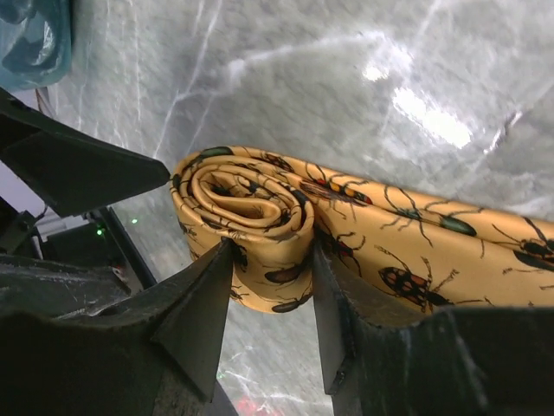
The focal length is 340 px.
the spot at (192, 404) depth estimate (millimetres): 87
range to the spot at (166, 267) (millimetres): 325
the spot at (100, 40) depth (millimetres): 282
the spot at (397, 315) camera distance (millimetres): 71
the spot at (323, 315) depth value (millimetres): 106
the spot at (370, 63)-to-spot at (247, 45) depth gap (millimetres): 41
